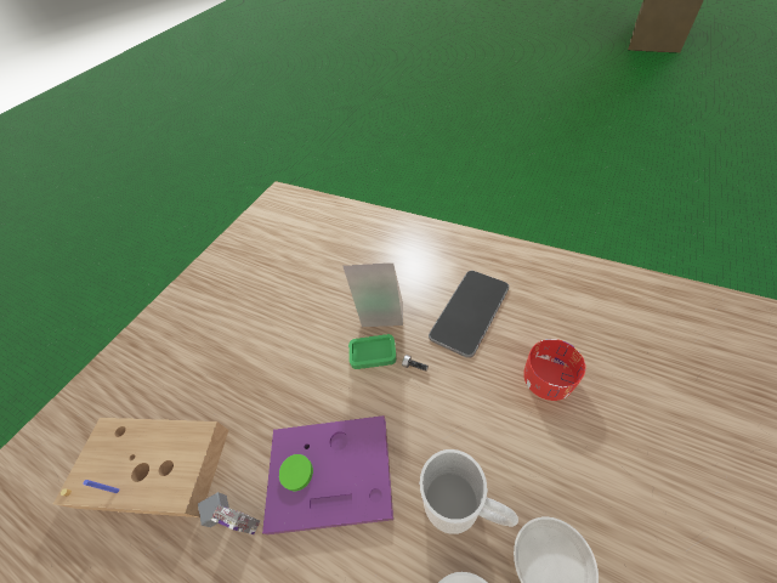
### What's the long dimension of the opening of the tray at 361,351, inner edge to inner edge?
6 centimeters

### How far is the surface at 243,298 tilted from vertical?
90 degrees

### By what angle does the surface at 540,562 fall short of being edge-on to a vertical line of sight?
90 degrees

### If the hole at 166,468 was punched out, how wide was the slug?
2 centimeters

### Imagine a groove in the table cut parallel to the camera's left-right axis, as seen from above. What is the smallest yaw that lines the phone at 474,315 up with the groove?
58 degrees

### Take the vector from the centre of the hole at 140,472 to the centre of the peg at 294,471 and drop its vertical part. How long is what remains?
20 centimeters

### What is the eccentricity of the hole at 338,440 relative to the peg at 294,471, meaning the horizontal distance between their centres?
6 centimeters

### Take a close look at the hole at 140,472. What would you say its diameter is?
2 centimeters

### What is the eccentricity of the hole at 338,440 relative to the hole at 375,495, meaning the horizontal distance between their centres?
8 centimeters

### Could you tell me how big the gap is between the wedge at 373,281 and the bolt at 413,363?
6 centimeters

